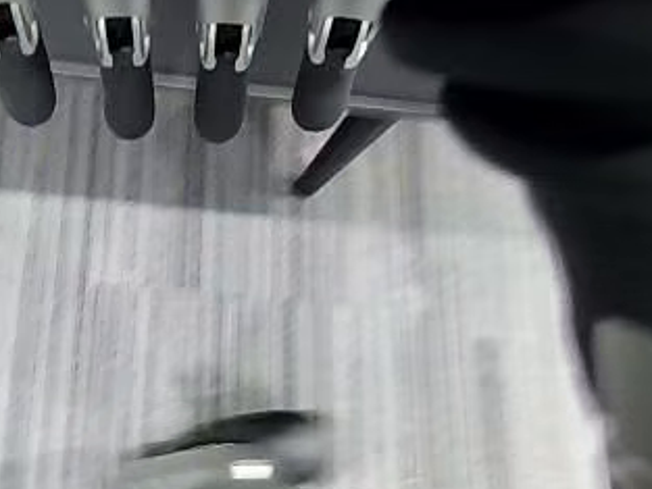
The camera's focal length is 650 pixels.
Between the point at [211, 221] and the point at [46, 361], which is further from where the shot was taken?
=> the point at [211, 221]
I need to know which of the point at [492, 84] and the point at [605, 365] is farther from the camera.
=> the point at [605, 365]
If you measured from the camera, how much farther would the point at [428, 433] be than the point at [103, 417]?
=> around 10.2 cm
Range to the point at [384, 471]?
=> around 64.8 cm
